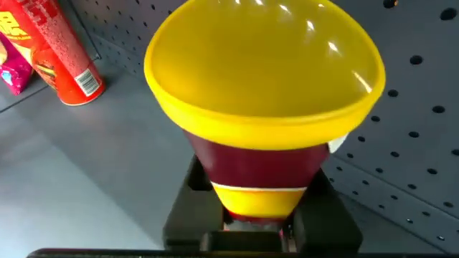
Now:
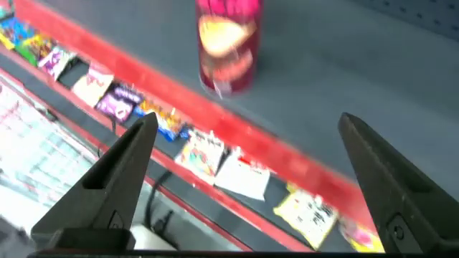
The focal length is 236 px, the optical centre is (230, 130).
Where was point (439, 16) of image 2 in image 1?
out of view
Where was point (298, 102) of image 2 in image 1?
out of view
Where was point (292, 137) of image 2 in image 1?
out of view
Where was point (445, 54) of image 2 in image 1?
out of view
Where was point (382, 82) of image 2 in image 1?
out of view
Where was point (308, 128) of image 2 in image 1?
out of view
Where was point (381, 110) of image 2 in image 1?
out of view
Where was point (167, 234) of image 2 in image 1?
out of view
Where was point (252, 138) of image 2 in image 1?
out of view
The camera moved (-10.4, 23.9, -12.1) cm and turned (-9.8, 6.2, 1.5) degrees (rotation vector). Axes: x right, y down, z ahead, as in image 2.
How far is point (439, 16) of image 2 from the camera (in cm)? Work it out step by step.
Match in image 1: out of view, so can't triangulate
Depth by eye ≈ 35.1 cm
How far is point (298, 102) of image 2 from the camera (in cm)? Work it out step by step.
Match in image 1: out of view, so can't triangulate
Depth by eye ≈ 28.1 cm
